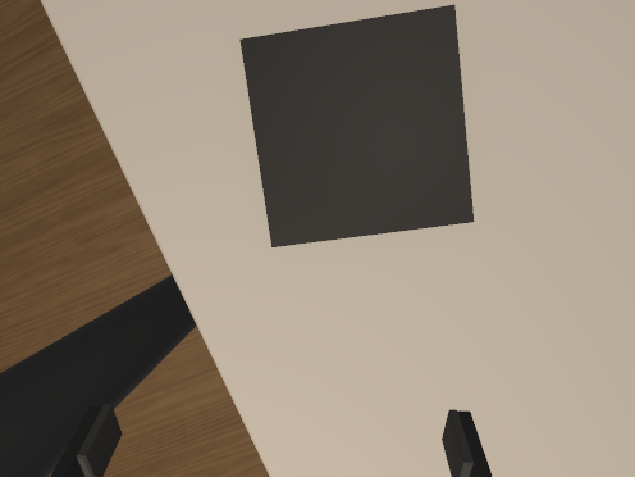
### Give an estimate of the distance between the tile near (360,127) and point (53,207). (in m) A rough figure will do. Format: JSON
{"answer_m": 1.22}

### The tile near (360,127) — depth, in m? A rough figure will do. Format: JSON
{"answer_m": 0.21}

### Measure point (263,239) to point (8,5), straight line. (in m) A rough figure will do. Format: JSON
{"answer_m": 1.31}

